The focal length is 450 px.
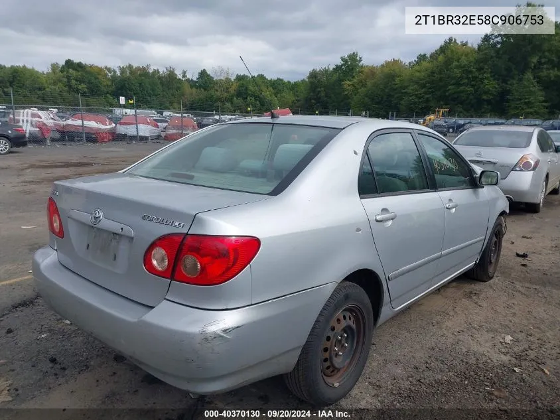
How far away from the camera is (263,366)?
2.11m

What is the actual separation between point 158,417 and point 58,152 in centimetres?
1851

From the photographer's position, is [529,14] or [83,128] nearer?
[83,128]

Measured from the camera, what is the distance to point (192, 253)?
196 centimetres

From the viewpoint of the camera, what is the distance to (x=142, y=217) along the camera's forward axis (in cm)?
214

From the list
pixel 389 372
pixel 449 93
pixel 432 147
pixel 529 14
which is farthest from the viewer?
pixel 449 93

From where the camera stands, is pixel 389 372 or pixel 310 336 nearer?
pixel 310 336

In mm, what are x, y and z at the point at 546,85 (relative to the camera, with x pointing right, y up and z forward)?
(36578, 17130, 61504)

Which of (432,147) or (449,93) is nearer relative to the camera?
(432,147)

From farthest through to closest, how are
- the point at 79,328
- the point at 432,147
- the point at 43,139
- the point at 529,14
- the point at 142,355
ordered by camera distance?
the point at 529,14, the point at 43,139, the point at 432,147, the point at 79,328, the point at 142,355

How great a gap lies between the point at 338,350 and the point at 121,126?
24.8 m

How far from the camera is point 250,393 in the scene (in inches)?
106

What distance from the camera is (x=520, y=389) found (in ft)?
9.19

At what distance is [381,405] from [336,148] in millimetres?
1524

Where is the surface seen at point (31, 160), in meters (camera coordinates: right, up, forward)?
(-8.54, 1.71, 15.40)

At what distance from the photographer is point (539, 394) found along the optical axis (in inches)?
108

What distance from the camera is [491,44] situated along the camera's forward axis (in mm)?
68101

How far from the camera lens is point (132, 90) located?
252ft

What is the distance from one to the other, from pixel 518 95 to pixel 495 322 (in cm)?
6515

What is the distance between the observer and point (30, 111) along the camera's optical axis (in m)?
21.2

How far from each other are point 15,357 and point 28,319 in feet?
1.91

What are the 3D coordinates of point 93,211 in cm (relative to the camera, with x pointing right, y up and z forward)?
(-99, -1, 238)

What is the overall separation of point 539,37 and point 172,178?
7262 cm
